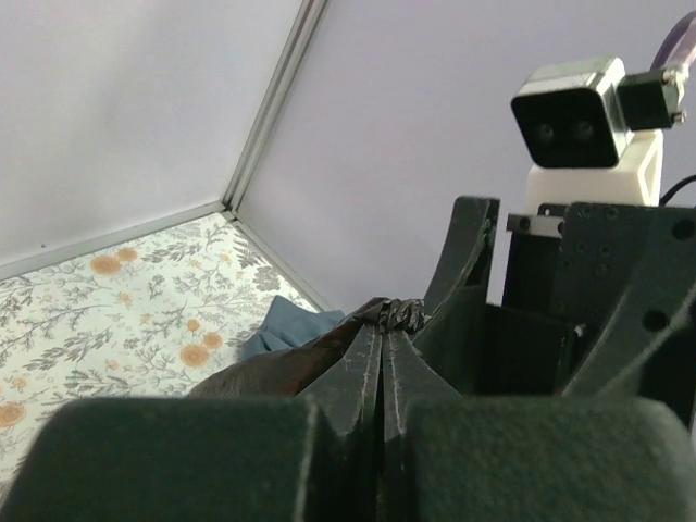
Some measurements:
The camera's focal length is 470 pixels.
Judge whether point (450, 309) lies more than 90 mm away from the camera. Answer yes or no. Answer: Yes
Work out how much farther point (272, 27) lies from the camera than point (583, 24) does. (in millimetres) Number only. Answer: 180
Looking at this photo, what's the depth of point (496, 104), in millimetres? Number only. Answer: 661
